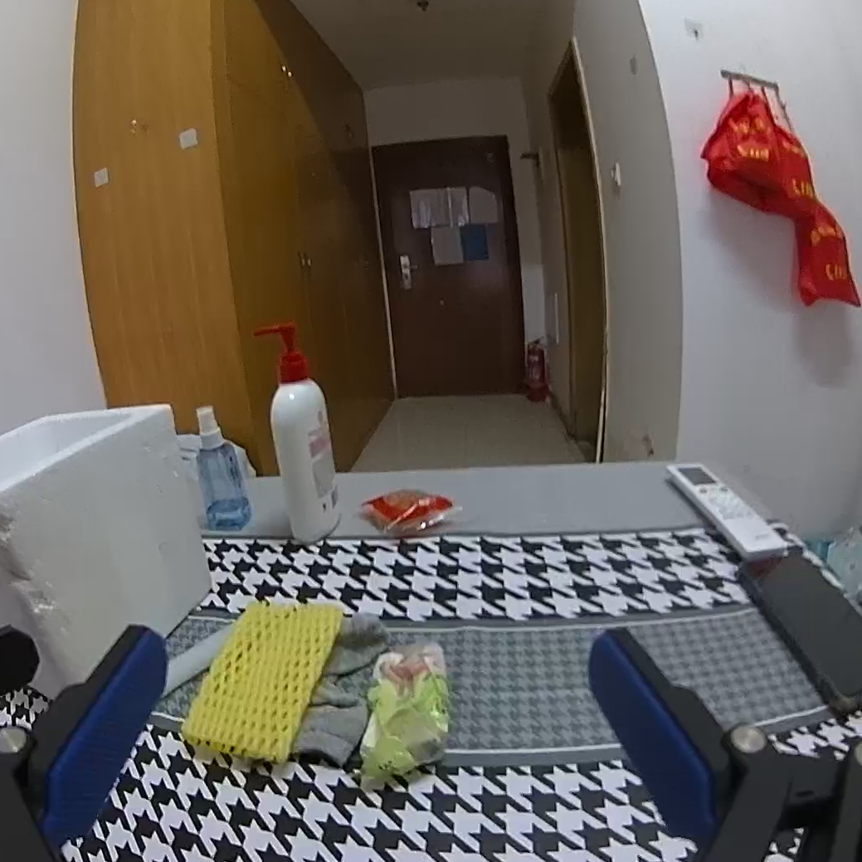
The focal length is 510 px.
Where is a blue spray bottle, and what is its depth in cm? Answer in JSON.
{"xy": [221, 476], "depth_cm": 50.2}
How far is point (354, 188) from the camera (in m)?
2.880
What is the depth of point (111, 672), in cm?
8.5
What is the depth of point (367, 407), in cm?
309.9
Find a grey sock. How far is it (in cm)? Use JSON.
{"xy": [339, 692], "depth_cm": 27.2}
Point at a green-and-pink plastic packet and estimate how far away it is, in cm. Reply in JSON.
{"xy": [407, 708], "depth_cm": 23.3}
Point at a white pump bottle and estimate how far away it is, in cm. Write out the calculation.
Position in the image: (304, 468)
Edge pixels: (283, 324), (319, 539)
Size in the image = sqrt((319 - 283)**2 + (539 - 324)**2) = 218 px
Real size ~ 19.7 cm
Distance from the camera = focal length * real size / size in the image = 510 * 19.7 / 218 = 46.1 cm
